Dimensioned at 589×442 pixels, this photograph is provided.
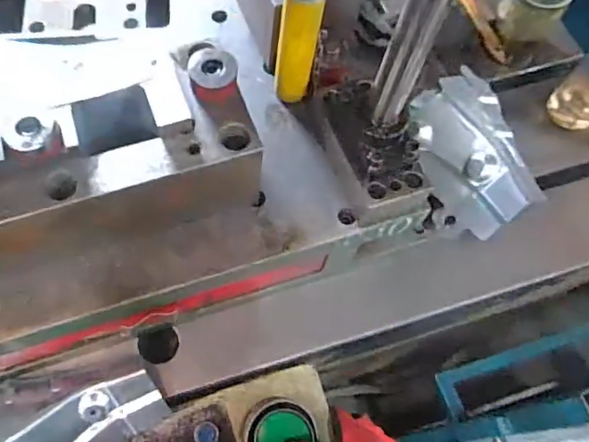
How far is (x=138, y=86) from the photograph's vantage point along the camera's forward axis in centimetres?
47.4

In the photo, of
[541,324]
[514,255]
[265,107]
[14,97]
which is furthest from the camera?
[541,324]

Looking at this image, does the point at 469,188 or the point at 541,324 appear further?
the point at 541,324

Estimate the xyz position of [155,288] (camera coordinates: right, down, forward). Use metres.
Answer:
(-0.147, 0.071, 0.528)

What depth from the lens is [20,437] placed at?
0.511m

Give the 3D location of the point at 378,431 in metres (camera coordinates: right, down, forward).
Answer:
(0.090, 0.238, 0.591)

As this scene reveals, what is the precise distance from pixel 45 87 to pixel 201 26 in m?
0.264

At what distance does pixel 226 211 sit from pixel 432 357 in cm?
123.5

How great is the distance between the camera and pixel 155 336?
65.2cm

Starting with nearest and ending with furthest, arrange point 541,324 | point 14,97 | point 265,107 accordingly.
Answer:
1. point 14,97
2. point 265,107
3. point 541,324

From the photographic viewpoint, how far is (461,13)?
827 mm

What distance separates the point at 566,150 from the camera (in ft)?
2.734

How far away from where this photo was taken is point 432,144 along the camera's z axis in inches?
26.50

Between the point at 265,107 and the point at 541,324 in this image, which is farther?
the point at 541,324

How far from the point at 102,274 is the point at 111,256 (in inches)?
0.83

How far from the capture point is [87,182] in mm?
442

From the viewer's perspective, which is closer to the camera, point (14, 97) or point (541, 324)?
point (14, 97)

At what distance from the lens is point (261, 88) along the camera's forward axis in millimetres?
637

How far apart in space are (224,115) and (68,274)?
0.718 ft

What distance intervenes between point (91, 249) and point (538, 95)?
68.4 centimetres

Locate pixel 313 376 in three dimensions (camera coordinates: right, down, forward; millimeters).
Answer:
(18, 191, 636)

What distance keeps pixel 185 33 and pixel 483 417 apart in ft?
2.811

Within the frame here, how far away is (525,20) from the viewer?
2.645 ft
